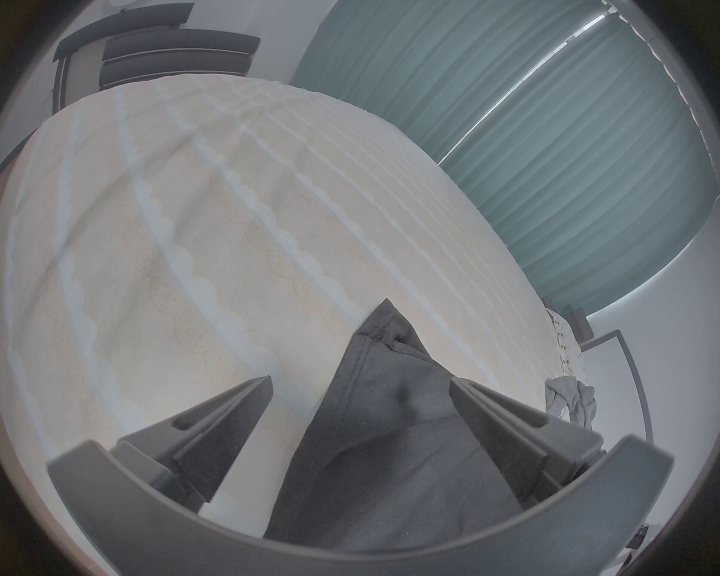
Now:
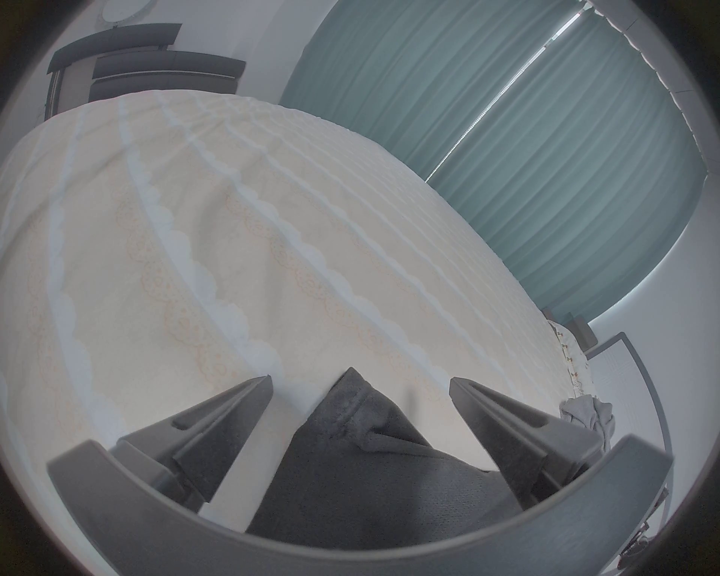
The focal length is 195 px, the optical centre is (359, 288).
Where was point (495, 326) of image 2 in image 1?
[489, 298]
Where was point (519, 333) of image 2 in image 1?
[512, 310]
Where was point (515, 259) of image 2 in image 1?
[519, 247]
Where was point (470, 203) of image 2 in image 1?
[479, 189]
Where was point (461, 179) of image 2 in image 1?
[472, 165]
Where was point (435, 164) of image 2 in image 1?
[448, 148]
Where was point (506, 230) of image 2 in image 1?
[512, 218]
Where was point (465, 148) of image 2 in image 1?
[479, 135]
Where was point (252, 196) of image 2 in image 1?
[307, 180]
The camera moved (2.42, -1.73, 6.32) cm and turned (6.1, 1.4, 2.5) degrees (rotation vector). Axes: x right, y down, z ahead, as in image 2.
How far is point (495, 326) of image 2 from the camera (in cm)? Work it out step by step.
Match in image 1: (489, 298)
Lens distortion: too large to triangulate
Estimated depth ≈ 28.1 cm
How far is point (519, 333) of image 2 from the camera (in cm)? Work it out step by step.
Match in image 1: (512, 310)
Lens distortion: too large to triangulate
Estimated depth ≈ 34.8 cm
